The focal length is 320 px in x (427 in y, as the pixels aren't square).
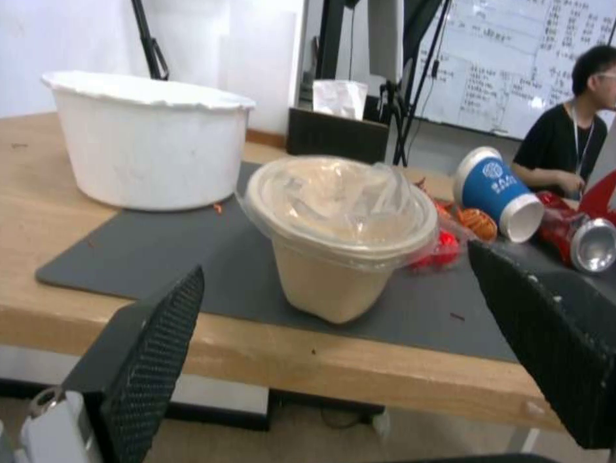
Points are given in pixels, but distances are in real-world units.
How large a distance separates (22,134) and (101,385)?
60.0 centimetres

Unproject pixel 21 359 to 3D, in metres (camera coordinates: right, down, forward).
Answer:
(-0.933, 0.313, 1.022)

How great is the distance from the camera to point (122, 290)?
0.222 metres

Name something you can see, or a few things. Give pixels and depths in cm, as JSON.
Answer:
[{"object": "plate", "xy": [341, 239], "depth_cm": 18.3}]

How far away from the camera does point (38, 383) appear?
1047 mm

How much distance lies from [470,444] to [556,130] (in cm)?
147.4

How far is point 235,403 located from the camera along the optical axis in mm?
1067

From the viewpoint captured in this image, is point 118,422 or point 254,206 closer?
point 118,422

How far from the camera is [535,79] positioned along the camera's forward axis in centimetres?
252.3

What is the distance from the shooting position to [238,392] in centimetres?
105.7

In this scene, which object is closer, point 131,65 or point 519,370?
point 519,370

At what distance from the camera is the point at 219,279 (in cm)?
25.4

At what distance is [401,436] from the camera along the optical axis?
45.70 inches

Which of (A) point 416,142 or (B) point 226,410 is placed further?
(A) point 416,142

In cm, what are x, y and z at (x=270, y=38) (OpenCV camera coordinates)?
(-8.5, -33.0, 72.8)

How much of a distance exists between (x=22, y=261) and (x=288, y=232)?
21.2cm

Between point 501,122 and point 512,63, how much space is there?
33.7 cm

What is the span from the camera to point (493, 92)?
2536 millimetres
